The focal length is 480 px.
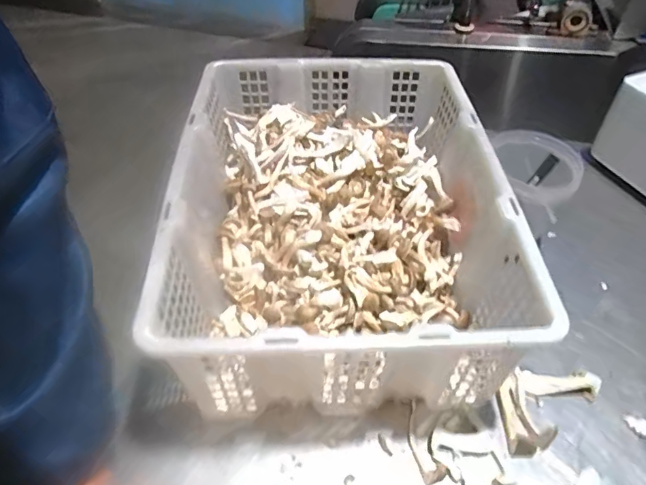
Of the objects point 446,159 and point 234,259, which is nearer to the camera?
point 234,259

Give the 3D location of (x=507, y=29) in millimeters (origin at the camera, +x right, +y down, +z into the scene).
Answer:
(521, -601, 1347)

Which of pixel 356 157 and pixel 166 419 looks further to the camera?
pixel 356 157

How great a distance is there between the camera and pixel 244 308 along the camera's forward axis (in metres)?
0.575

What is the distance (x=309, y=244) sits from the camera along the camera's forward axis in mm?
586

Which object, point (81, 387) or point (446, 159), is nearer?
point (81, 387)

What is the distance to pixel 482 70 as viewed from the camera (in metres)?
1.244

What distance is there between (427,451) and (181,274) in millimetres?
300

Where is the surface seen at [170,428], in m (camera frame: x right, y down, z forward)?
(-0.156, 0.190, 0.504)

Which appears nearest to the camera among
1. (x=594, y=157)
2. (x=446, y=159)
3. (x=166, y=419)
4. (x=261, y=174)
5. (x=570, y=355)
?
(x=166, y=419)

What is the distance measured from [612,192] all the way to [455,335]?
1.963 feet

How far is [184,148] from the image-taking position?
0.563 metres

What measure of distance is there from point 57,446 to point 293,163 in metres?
0.431

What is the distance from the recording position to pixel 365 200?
2.139 ft

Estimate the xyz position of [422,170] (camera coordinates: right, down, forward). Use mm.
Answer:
(140, -102, 678)

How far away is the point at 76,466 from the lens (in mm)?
373

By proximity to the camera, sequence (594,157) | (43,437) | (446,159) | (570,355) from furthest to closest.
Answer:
(594,157) → (446,159) → (570,355) → (43,437)

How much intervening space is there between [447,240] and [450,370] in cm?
18.1

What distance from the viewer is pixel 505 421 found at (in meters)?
0.499

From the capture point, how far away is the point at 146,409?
0.514 m

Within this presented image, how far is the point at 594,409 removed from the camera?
521 mm

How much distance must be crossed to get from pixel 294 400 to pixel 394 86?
0.494m

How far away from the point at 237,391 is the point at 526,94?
112.9 cm
